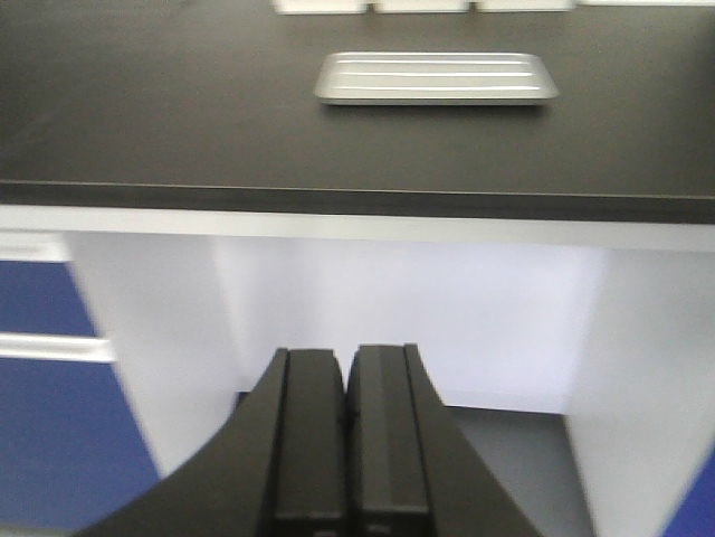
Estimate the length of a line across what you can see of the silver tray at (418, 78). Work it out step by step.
True span: about 25.7 cm
Edges: (318, 78), (551, 78)
Apparent span = 551 - 318 = 233 px
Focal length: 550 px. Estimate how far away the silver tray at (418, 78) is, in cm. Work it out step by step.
Distance from the camera = focal length * true span / apparent span = 550 * 25.7 / 233 = 60.7 cm
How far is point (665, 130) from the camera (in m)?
0.494
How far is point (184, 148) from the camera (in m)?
0.495
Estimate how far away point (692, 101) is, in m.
0.542
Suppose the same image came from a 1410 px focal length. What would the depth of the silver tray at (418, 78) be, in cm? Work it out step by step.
Distance from the camera = focal length * true span / apparent span = 1410 * 25.7 / 233 = 155.5 cm
